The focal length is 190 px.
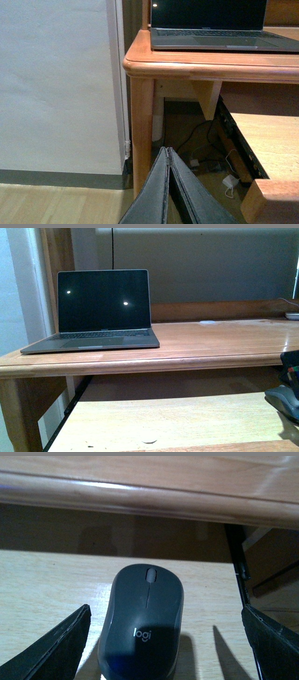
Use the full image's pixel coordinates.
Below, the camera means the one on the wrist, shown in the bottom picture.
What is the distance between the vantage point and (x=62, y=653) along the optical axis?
2.94 inches

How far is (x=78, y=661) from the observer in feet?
0.290

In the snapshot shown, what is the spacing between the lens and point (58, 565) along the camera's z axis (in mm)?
170

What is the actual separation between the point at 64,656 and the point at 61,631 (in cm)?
1.0

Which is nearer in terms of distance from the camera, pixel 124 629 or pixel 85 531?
pixel 124 629

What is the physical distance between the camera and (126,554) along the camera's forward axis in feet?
0.596

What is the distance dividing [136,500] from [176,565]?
0.088m

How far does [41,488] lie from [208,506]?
0.096 meters

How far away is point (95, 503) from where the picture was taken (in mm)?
109

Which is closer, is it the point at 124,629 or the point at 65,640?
the point at 65,640

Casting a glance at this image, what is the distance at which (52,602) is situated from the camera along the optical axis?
0.503ft

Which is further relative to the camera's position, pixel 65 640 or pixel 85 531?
pixel 85 531

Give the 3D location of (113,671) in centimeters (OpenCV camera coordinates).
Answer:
(-1.9, 5.5, 10.0)

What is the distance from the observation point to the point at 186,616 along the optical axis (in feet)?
0.529

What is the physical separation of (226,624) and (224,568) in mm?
56

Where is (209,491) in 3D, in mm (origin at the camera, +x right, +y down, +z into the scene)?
(36, -48, 111)

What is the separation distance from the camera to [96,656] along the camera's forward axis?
0.446 ft
